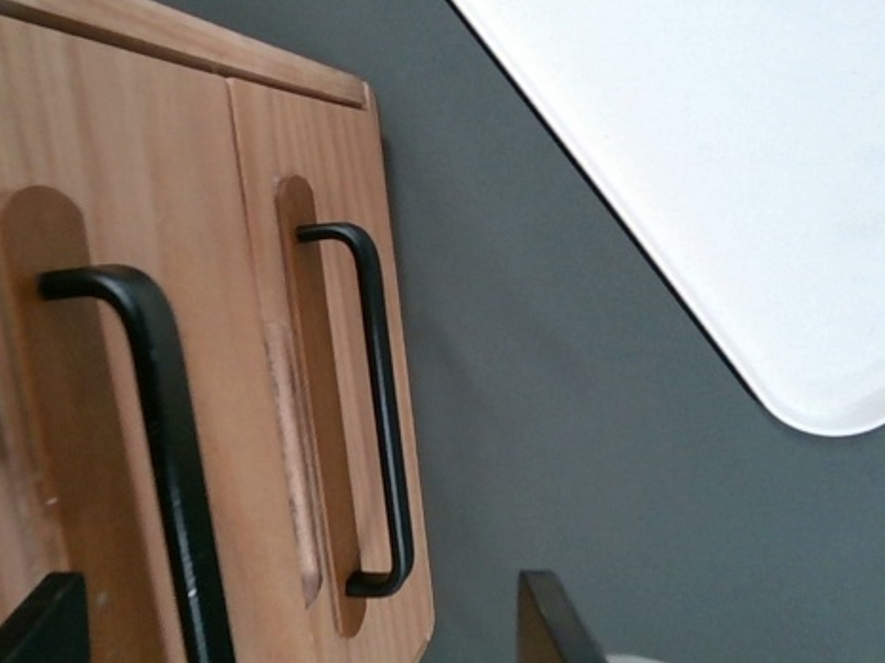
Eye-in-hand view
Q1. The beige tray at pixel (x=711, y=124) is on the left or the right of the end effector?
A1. right

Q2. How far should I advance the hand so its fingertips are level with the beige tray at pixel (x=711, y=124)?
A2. 219 mm

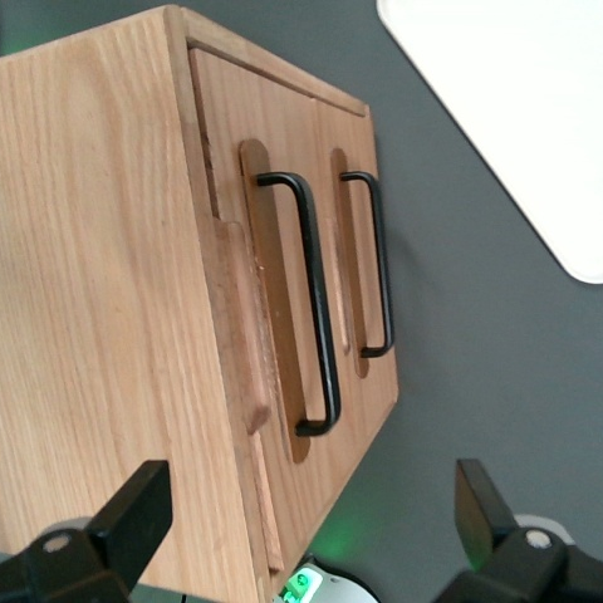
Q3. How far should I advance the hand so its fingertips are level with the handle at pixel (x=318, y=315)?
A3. 145 mm

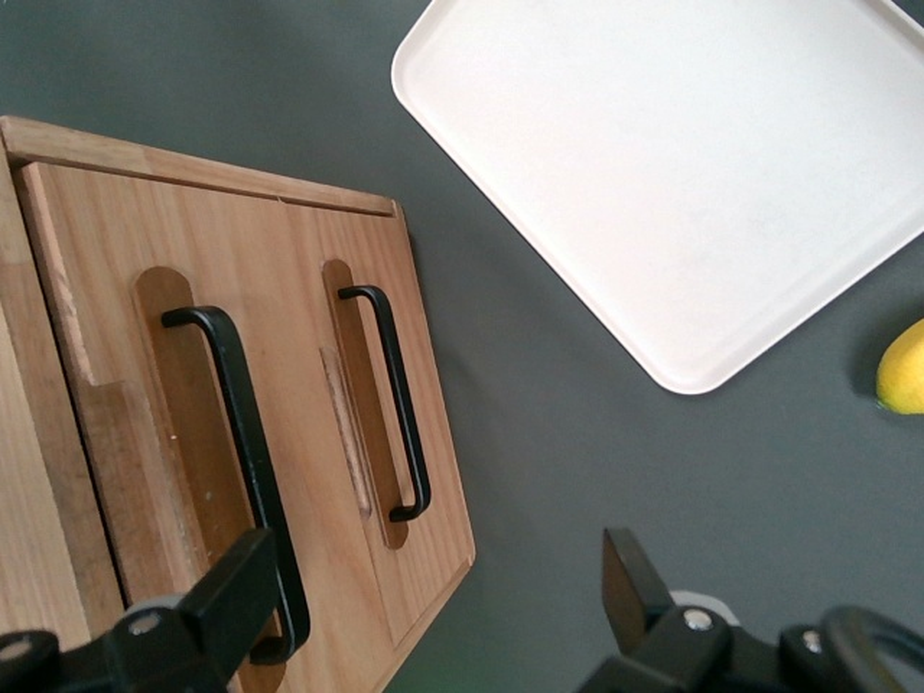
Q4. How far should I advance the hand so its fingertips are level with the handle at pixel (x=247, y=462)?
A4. 88 mm

